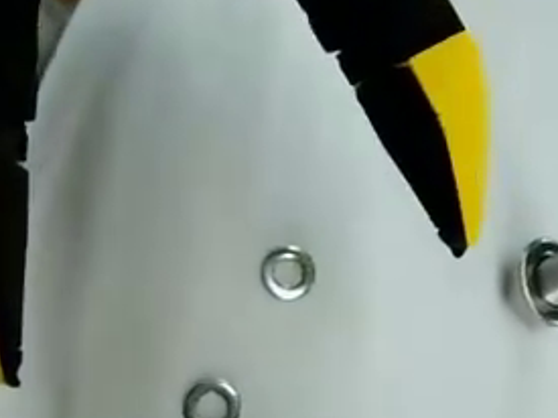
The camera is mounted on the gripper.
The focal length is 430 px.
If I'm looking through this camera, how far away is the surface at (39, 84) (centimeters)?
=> ~18.3 centimeters
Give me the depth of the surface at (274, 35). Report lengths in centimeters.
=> ~20.5 centimeters
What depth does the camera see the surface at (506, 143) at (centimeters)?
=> ~19.4 centimeters
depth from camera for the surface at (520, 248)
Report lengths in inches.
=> ~6.7 inches
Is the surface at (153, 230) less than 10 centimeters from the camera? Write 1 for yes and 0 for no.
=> 0
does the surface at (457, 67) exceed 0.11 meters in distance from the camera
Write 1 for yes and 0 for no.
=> 0
